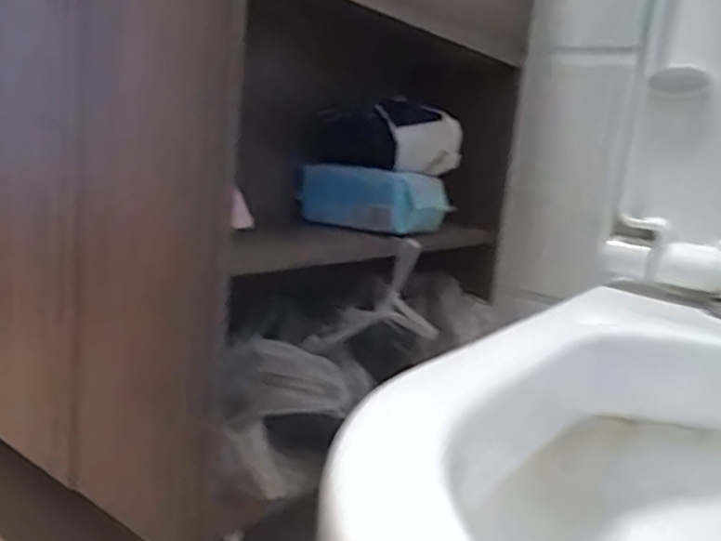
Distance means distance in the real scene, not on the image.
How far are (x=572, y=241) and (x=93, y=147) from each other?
51.3 centimetres

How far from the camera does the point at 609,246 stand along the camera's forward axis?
506 mm

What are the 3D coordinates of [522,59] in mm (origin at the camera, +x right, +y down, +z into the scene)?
(192, -250, 759)

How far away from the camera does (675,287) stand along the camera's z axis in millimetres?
481

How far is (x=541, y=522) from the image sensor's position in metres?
0.46

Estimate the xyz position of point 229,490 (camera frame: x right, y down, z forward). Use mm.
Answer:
(-111, 187, 545)

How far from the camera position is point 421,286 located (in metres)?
0.78

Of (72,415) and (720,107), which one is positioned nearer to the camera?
(720,107)

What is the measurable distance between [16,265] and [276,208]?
273 millimetres

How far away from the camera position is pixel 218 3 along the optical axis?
417mm

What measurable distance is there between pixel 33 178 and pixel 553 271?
569 millimetres

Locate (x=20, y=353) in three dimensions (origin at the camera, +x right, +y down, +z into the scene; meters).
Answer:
(-0.321, 0.079, 0.607)

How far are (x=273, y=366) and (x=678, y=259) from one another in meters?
0.34

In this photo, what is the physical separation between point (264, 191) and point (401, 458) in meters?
0.36

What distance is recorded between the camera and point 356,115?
69.1 cm

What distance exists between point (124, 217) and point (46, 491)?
0.49 metres

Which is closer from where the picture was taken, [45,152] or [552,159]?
[45,152]

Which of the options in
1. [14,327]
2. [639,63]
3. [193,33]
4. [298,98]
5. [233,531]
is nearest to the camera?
[193,33]

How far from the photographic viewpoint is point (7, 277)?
603 mm

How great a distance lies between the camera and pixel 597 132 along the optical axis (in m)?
0.61

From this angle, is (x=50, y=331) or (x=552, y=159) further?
(x=552, y=159)

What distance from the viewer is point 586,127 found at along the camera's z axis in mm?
624

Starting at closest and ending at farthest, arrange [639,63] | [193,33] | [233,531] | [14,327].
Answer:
[193,33] → [639,63] → [233,531] → [14,327]
